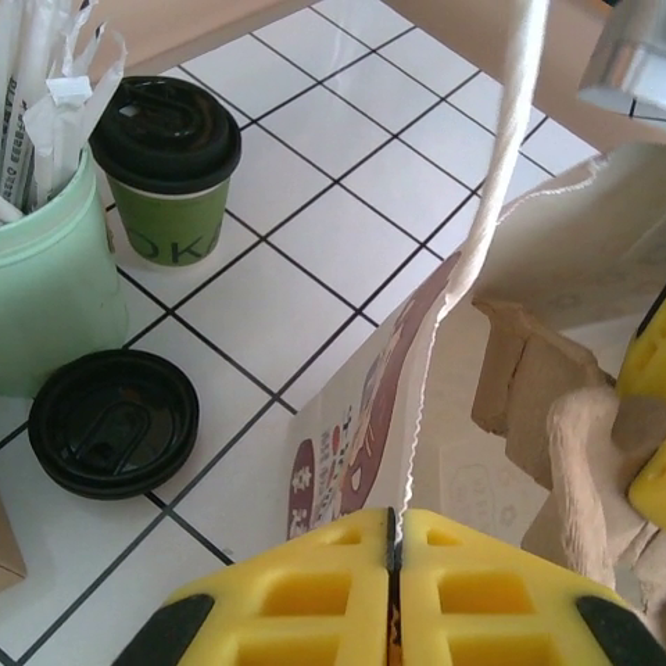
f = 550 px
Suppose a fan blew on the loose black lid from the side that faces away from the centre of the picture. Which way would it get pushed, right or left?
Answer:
right
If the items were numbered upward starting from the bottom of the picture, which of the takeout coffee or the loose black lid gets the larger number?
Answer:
the takeout coffee
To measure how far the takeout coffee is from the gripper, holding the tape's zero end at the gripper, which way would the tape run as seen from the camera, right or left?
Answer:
left
